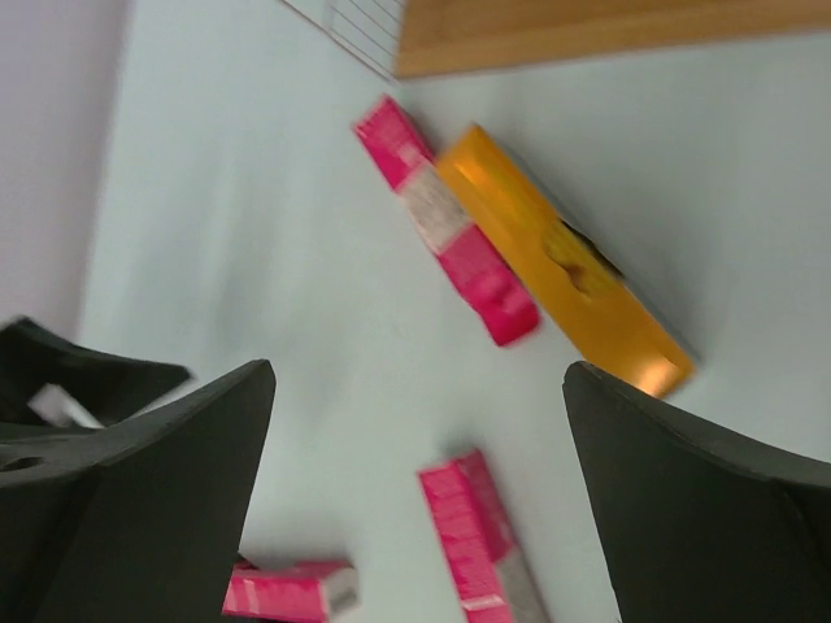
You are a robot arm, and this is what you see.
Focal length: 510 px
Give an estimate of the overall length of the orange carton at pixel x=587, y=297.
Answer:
0.181 m.
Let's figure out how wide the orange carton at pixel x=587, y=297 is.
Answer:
0.040 m.
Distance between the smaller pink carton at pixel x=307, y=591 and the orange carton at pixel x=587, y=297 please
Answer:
0.305 m.
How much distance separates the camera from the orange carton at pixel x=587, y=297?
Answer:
0.261 m.
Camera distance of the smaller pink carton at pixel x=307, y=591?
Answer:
0.384 m.
